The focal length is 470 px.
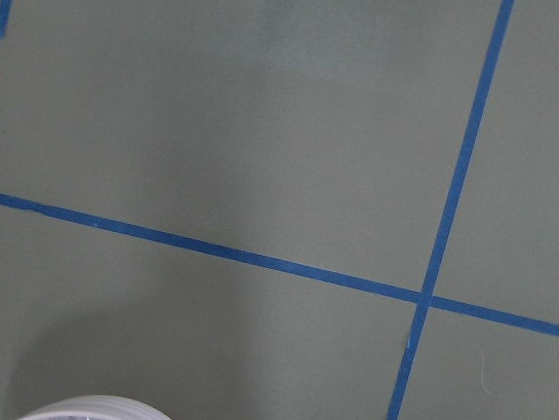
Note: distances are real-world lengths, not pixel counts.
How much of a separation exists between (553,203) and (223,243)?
28.3 cm

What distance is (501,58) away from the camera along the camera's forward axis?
1.307 feet

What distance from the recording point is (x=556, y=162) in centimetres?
40.3

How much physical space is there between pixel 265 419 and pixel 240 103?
27.7 centimetres

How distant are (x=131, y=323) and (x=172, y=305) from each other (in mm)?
40

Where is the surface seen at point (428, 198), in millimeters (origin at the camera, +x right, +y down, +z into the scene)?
(126, -10, 405)

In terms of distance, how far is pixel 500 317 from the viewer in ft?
1.350

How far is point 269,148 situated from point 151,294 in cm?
16.3

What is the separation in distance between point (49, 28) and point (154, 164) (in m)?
0.142

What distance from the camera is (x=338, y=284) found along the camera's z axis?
410 millimetres

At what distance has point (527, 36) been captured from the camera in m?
0.397

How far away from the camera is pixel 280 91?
15.76 inches

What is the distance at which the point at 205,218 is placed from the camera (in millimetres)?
407

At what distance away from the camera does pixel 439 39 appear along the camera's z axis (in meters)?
0.397

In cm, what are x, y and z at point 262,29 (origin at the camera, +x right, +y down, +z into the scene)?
(-1.5, -15.0, 39.7)

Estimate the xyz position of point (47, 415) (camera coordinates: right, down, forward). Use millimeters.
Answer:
(-156, 138, 312)

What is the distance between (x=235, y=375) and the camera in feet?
1.360

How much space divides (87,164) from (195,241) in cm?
11.3
